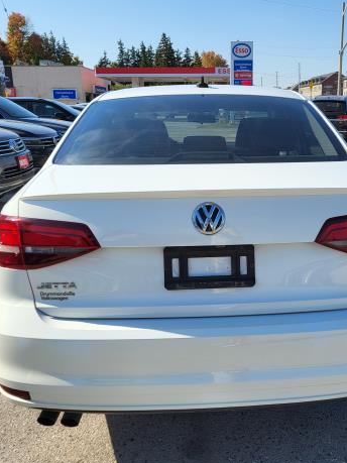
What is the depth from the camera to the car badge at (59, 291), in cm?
174.5
